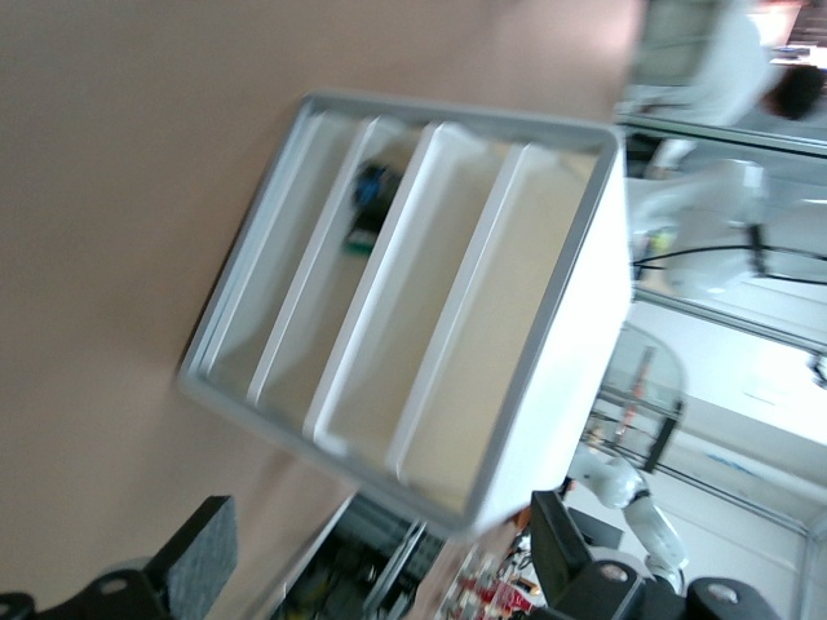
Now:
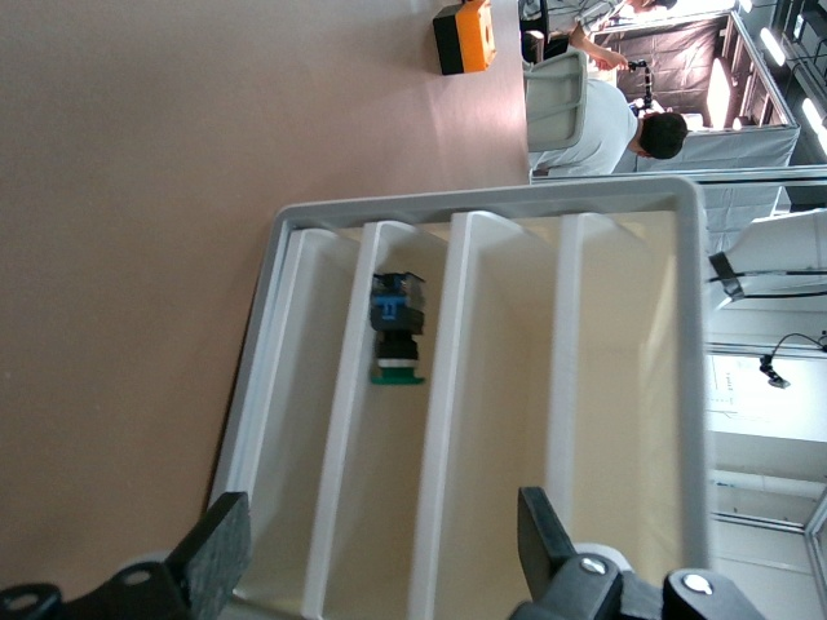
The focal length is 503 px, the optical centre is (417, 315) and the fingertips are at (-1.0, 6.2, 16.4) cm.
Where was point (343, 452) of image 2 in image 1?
[301, 298]
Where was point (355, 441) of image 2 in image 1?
[314, 294]
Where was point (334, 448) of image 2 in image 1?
[294, 294]
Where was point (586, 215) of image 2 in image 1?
[531, 145]
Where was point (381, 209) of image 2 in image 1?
[388, 108]
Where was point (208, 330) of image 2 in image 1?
[225, 178]
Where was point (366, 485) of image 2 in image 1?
[314, 327]
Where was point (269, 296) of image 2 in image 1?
[280, 162]
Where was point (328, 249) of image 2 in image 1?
[344, 131]
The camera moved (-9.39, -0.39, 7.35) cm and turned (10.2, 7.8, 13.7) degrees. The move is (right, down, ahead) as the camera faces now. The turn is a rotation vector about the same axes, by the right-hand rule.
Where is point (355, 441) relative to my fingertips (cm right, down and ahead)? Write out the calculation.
Match in image 1: (314, 294)
Lens distortion: small
With the camera's turn undone = (314, 294) rotated by (-10.2, -7.8, -13.7) degrees = (248, 419)
Shift in x = 248 - 355 = -107 px
Pixels from centre = 248 - 417 = -169 px
Depth = (focal length × move right - pixels from centre × move ahead) / shift = (503 × (-9.39) - (-169) × 7.35) / (-107) = (-4723.17 - (-1242.15)) / (-107) = -3481.02 / (-107) = 32.5 cm
Right of the camera = (x - centre x) × depth / focal length = (355 - 417) × 32.5 / 503 = -4.0 cm
Down from the camera = (y - centre y) × depth / focal length = (441 - 315) × 32.5 / 503 = 8.1 cm
Offset = (right, down, depth) - fingertips = (-4.0, 8.1, 32.5) - (-1.0, 6.2, 16.4) = (-3.0, 1.9, 16.1) cm
Would closing now pinch that exact spot? no
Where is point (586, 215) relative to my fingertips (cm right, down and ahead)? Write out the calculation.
Match in image 1: (531, 145)
Lens distortion: small
With the camera's turn undone = (531, 145) rotated by (-10.2, -7.8, -13.7) degrees = (427, 229)
Shift in x = 427 - 586 = -159 px
Pixels from centre = 427 - 417 = 10 px
Depth = (focal length × move right - pixels from centre × move ahead) / shift = (503 × (-9.39) - 10 × 7.35) / (-159) = (-4723.17 - 73.5) / (-159) = -4796.67 / (-159) = 30.2 cm
Right of the camera = (x - centre x) × depth / focal length = (586 - 417) × 30.2 / 503 = 10.1 cm
Down from the camera = (y - centre y) × depth / focal length = (215 - 315) × 30.2 / 503 = -6.0 cm
Offset = (right, down, depth) - fingertips = (10.1, -6.0, 30.2) - (-1.0, 6.2, 16.4) = (11.1, -12.2, 13.8) cm
Would closing now pinch that exact spot? no
